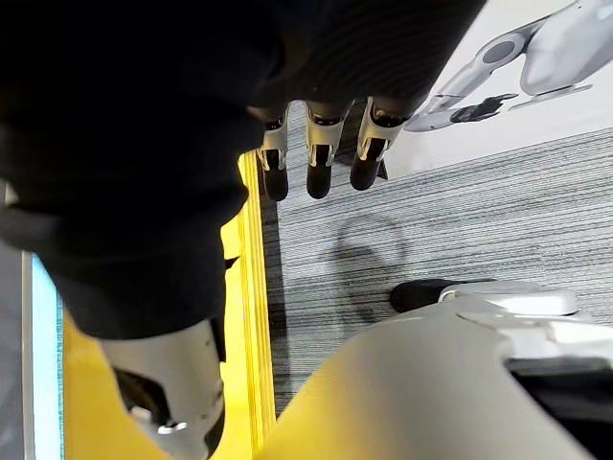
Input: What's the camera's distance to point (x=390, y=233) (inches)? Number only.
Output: 21.9
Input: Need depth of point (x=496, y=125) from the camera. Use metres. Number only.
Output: 0.406
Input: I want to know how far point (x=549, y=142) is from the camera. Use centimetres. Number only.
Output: 46.4
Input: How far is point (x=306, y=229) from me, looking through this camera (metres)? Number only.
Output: 0.630
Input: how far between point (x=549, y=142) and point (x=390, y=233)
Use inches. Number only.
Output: 11.4
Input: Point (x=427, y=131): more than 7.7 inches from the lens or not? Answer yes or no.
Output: yes
